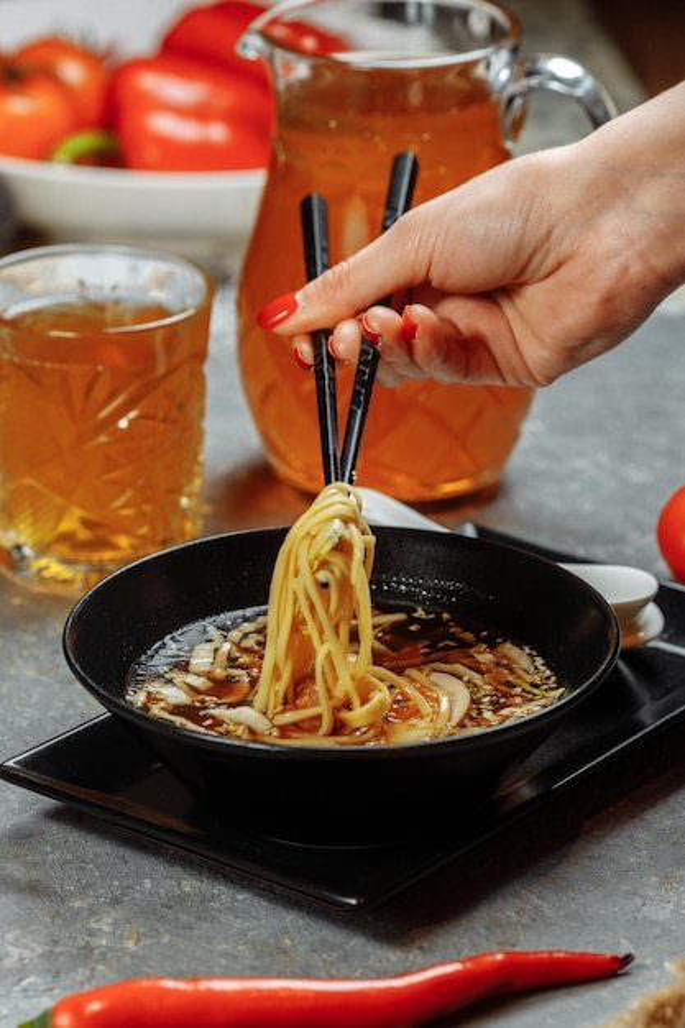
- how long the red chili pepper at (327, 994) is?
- 0.154m
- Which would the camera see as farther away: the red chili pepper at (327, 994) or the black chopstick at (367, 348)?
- the black chopstick
